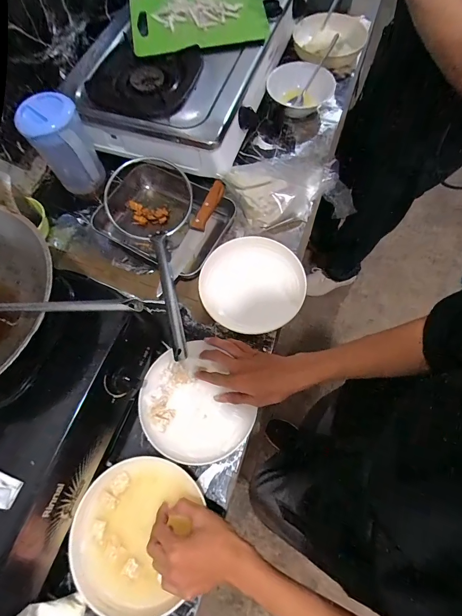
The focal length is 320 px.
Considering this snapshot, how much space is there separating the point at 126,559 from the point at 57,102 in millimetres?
723

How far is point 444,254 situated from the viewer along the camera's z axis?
4.623 feet

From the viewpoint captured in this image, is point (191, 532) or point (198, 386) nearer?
point (191, 532)

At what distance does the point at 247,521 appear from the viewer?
3.706 ft

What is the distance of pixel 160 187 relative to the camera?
670 mm

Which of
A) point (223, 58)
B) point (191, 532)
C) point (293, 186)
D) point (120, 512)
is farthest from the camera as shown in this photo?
point (223, 58)

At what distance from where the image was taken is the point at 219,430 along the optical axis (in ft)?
1.69

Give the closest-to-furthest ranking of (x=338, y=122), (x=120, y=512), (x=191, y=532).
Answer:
(x=191, y=532) → (x=120, y=512) → (x=338, y=122)

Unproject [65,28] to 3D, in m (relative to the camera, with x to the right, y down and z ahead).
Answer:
(-0.332, -0.560, 0.637)

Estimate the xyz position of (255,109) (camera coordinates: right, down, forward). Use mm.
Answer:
(50, -406, 650)

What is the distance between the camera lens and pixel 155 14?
67.4 cm

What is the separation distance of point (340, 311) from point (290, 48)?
937 mm

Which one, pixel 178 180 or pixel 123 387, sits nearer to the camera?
pixel 123 387

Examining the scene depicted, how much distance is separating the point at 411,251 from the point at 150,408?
1348 millimetres

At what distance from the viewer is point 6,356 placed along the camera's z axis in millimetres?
424

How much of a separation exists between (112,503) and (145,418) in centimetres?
12.4

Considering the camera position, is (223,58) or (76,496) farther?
(223,58)

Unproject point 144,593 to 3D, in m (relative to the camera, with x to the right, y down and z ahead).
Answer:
(-0.116, 0.382, 0.425)

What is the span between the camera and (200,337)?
576mm

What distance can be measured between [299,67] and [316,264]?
777 mm

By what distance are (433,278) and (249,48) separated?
3.967 feet

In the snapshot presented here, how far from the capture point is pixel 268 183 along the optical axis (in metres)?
0.61

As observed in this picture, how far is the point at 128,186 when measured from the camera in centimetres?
67.3
